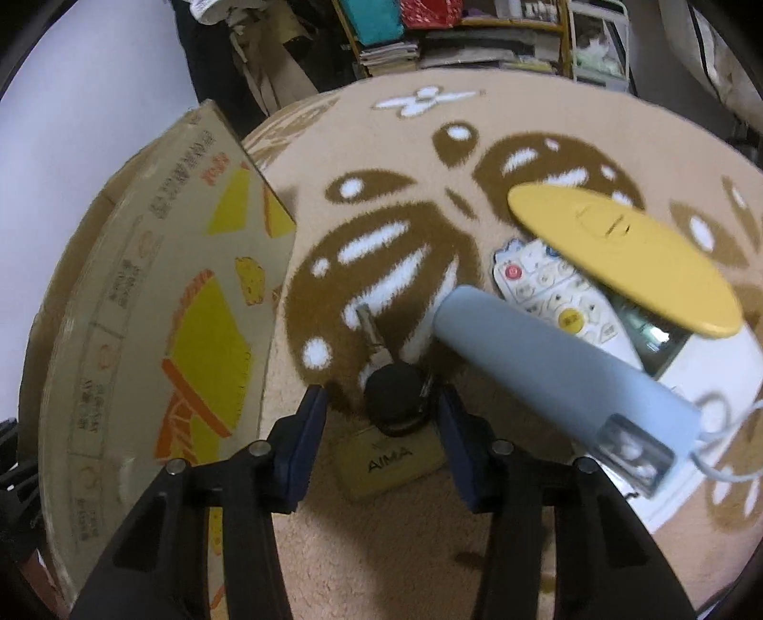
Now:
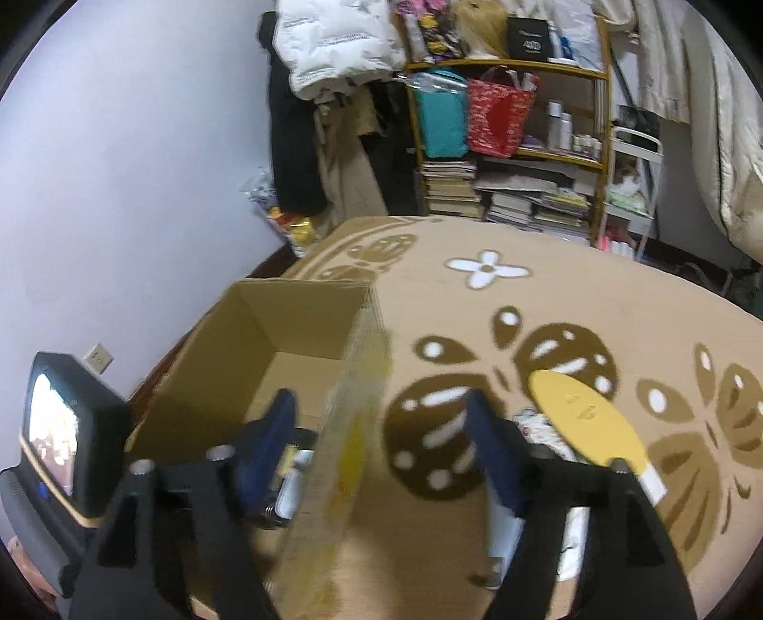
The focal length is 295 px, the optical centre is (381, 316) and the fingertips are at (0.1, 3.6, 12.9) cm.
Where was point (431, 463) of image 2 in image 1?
[360, 354]
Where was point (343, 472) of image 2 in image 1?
[182, 383]
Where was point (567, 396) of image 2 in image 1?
[576, 206]
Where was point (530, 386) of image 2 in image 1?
[510, 205]
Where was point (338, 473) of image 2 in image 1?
[174, 385]
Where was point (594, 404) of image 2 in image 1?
[623, 213]
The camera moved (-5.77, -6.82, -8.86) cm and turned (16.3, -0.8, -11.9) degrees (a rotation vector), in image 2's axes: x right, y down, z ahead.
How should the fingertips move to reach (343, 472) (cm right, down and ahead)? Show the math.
Same point in image 1: (182, 383)
Lens distortion: too large to triangulate
Depth by eye ≈ 17.5 cm
Right of the camera ≈ -2.6 cm
Down from the camera ≈ 10.3 cm
Offset = (right, down, depth) − fingertips = (-2.6, 10.3, 17.5) − (0.1, 3.6, 12.9) = (-2.7, 6.7, 4.6) cm
Would the fingertips close on that exact spot? no
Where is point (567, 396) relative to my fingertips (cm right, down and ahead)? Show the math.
Same point in image 1: (576, 206)
Lens distortion: too large to triangulate
Depth by eye ≈ 21.2 cm
Right of the camera ≈ 16.1 cm
Down from the camera ≈ 6.9 cm
Offset = (right, down, depth) − fingertips = (16.1, 6.9, 21.2) − (0.1, 3.6, 12.9) = (16.0, 3.3, 8.3) cm
Would the fingertips close on that exact spot? no
